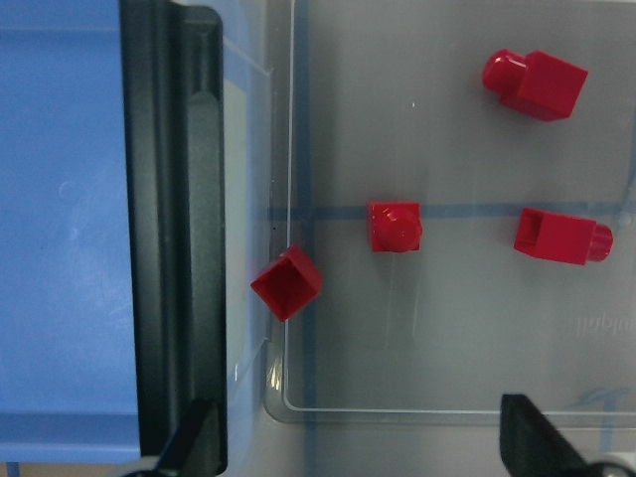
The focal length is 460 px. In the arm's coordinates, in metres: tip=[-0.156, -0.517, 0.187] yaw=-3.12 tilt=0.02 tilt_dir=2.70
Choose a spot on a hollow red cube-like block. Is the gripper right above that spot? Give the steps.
Hollow red cube-like block: pixel (540, 84)
Going straight down, the gripper lands at: (334, 286)
Error right in the image ≈ 0.132 m
Error up in the image ≈ 0.135 m
Image right, in the arm's axes = (cos(yaw), sin(yaw)) = (cos(-3.12), sin(-3.12)) = (-1.000, -0.022)
Image up, in the arm's axes = (-sin(yaw), cos(yaw)) = (0.022, -1.000)
Move = error right × image right + error up × image up = 0.132 × (-1.000, -0.022) + 0.135 × (0.022, -1.000) = (-0.129, -0.138) m
Goal = tip + move = (-0.156, -0.517) + (-0.129, -0.138) = (-0.285, -0.655) m
Length of the move = √((-0.129)² + (-0.138)²) = 0.189 m
Lined up (within 0.02 m)? 0.189 ≥ 0.02, so no
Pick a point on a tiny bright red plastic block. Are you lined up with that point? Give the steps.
Tiny bright red plastic block: pixel (290, 282)
Going straight down, the gripper lands at: (334, 286)
Error right in the image ≈ -0.029 m
Error up in the image ≈ 0.016 m
Image right, in the arm's axes = (cos(yaw), sin(yaw)) = (cos(-3.12), sin(-3.12)) = (-1.000, -0.022)
Image up, in the arm's axes = (-sin(yaw), cos(yaw)) = (0.022, -1.000)
Move = error right × image right + error up × image up = -0.029 × (-1.000, -0.022) + 0.016 × (0.022, -1.000) = (0.029, -0.015) m
Goal = tip + move = (-0.156, -0.517) + (0.029, -0.015) = (-0.127, -0.532) m
Length of the move = √(0.029² + (-0.015)²) = 0.033 m
Lined up (within 0.02 m)? 0.033 ≥ 0.02, so no
